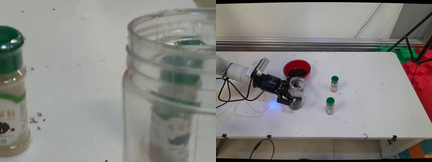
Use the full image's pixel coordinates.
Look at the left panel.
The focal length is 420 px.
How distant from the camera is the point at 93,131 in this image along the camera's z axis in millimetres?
376

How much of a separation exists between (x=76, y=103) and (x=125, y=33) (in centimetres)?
16.4

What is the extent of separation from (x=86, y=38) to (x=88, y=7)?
98 mm

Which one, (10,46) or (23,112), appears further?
(23,112)

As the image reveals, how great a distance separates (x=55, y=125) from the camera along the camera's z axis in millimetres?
382

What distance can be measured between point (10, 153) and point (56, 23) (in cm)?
25.7

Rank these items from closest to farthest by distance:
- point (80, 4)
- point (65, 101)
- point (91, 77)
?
point (65, 101), point (91, 77), point (80, 4)

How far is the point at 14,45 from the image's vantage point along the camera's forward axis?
0.299 metres

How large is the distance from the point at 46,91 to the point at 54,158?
0.332 ft

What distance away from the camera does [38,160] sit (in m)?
0.343

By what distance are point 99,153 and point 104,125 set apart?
0.039 metres

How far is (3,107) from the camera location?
12.58 inches

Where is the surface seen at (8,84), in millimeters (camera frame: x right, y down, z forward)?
(-74, 3, 311)

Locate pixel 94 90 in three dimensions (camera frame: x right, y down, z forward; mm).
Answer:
(-14, 10, 432)

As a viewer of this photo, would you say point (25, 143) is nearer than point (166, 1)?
Yes

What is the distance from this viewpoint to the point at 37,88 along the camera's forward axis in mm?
433

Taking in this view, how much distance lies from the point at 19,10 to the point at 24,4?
20 millimetres

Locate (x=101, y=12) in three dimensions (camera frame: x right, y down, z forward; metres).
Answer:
(-0.010, -0.096, 0.594)

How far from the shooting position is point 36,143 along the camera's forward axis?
1.182 ft

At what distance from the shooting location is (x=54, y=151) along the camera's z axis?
354 millimetres

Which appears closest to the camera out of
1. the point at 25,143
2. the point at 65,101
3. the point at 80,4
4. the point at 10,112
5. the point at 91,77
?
the point at 10,112

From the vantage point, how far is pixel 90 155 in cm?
34.9
